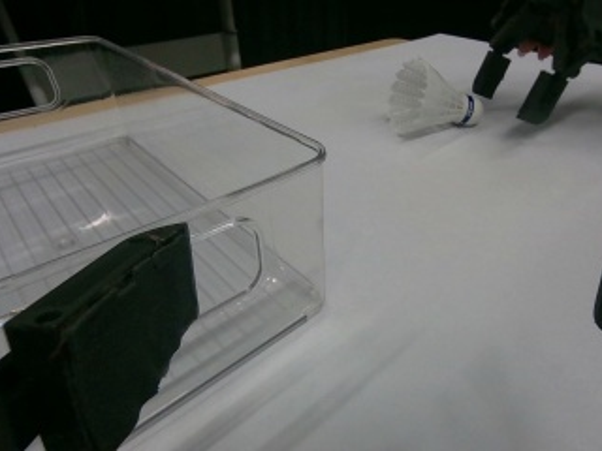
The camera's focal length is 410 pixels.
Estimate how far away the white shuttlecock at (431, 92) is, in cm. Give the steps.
Real size ≈ 5.5 cm
Endpoints: (425, 60), (438, 127)
Size in pixels = √((438 − 425)² + (127 − 60)²) = 68 px
Distance from the camera = focal length × real size ÷ size in pixels = 410 × 5.5 ÷ 68 = 33.2 cm
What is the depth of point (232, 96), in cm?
42.2
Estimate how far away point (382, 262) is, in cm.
21.8
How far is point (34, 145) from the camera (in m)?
0.315
